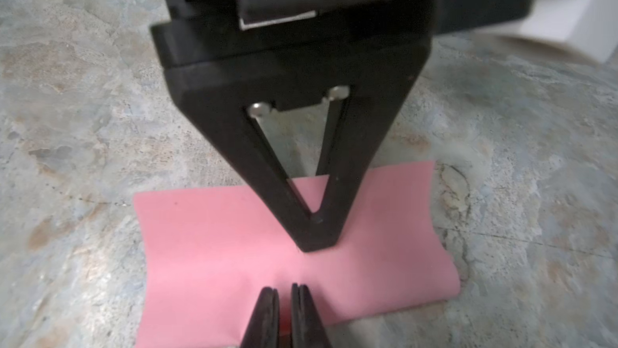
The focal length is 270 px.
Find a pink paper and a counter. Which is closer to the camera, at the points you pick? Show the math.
Pink paper: at (214, 248), depth ≈ 10.8 cm
Counter: at (16, 126), depth ≈ 14.6 cm
Comparison: 10.8 < 14.6
Closer: pink paper
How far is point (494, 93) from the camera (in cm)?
17.7
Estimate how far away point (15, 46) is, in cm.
18.2
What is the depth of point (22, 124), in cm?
14.6
